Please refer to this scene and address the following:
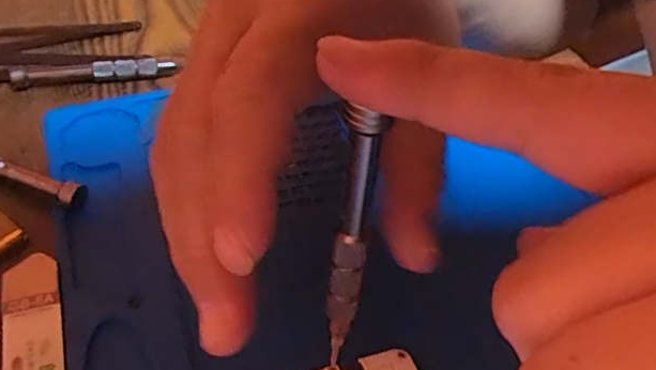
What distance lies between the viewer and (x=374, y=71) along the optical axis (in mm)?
128

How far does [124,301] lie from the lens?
0.222 m

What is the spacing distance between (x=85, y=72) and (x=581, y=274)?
0.278 m

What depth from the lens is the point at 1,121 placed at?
29.6 centimetres

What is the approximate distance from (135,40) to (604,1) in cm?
27.2

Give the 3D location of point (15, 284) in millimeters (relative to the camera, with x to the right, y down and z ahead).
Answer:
(-118, 38, 224)

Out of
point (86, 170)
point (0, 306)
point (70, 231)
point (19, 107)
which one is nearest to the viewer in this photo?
point (0, 306)

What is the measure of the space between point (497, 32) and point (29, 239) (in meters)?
0.241

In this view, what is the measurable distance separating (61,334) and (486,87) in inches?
6.57

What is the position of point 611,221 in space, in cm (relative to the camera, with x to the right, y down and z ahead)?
(4.9, 0.6, 11.3)

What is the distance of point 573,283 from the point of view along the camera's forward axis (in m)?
0.114

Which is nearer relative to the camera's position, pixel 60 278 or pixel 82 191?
pixel 60 278

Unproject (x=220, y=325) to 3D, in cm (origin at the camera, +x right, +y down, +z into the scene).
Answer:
(-2.6, 3.4, 14.8)

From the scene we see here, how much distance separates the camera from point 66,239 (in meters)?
0.241

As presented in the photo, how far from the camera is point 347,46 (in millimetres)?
133

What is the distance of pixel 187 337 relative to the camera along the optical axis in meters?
0.212

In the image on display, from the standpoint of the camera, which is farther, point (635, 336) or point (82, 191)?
point (82, 191)

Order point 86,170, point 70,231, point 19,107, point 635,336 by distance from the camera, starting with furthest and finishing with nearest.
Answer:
point 19,107, point 86,170, point 70,231, point 635,336

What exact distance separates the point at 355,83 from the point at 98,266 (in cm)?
14.9

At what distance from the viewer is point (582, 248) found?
0.115 m

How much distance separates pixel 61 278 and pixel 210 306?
0.108 meters

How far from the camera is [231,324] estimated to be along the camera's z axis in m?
0.147

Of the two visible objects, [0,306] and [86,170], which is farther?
[86,170]
